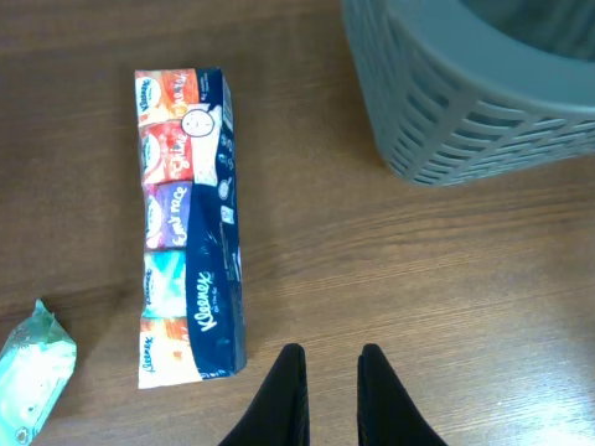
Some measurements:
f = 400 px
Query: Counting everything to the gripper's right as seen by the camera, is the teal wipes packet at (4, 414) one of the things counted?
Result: no
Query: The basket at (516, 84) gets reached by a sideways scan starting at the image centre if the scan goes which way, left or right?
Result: right
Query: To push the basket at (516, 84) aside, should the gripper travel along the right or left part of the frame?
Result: right
